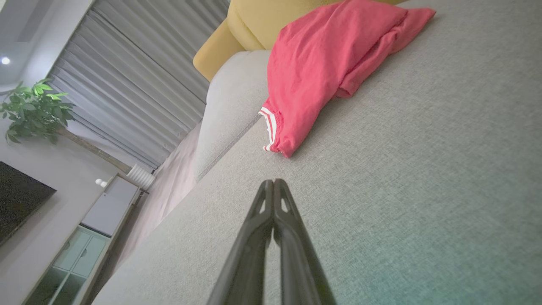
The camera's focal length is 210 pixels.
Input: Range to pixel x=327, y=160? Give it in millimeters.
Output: 204mm from the camera.
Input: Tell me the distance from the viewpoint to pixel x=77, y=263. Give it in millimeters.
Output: Maybe 1712mm.
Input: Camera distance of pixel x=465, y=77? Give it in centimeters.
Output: Approximately 16cm.
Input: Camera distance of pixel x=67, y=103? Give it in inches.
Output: It's about 104in away.
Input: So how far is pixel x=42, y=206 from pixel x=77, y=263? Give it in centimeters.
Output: Straight line: 90cm.
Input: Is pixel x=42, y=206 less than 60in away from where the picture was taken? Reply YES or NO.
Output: NO
